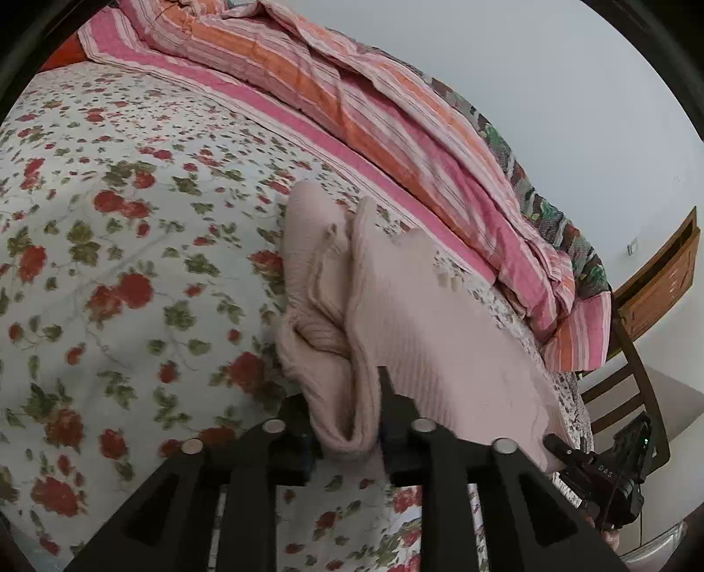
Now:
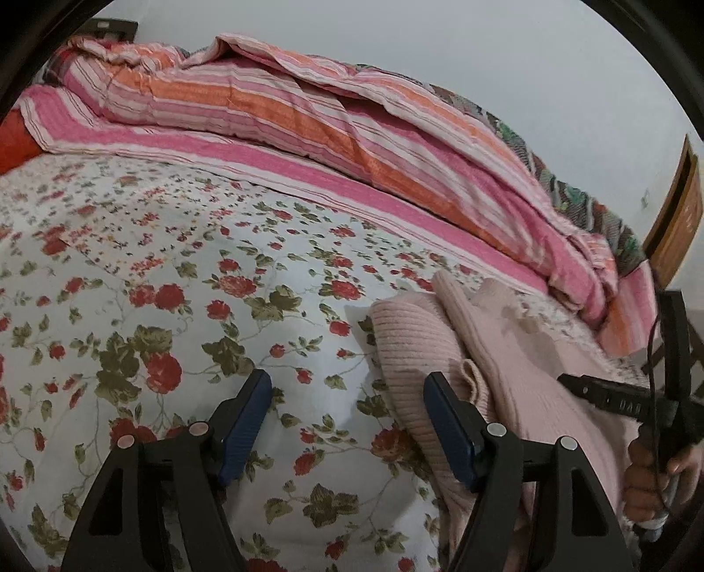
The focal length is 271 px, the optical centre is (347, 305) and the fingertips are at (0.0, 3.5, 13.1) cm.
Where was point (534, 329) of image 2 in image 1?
[452, 287]
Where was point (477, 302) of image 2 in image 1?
[394, 239]
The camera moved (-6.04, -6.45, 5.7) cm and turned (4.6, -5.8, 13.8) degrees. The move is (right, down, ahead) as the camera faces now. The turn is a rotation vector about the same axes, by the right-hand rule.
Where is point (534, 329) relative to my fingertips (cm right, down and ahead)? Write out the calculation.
Same point in image 1: (452, 287)
Lens distortion: too large to triangulate
Depth by eye: about 25.5 cm
Right of the camera: about 21.3 cm
Down from the camera: about 2.7 cm
Offset = (right, down, depth) - fingertips = (21.3, 2.7, 25.5) - (0.0, 3.5, 13.1) = (21.3, -0.8, 12.4) cm
Between the fingers? no
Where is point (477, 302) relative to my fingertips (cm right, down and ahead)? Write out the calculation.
Same point in image 1: (394, 239)
Lens distortion: too large to triangulate
Depth by eye: about 24.5 cm
Right of the camera: about 12.8 cm
Down from the camera: about -0.3 cm
Offset = (right, down, depth) - fingertips = (12.8, -0.3, 24.5) - (0.0, 3.5, 13.1) = (12.8, -3.8, 11.4) cm
Between the fingers? no
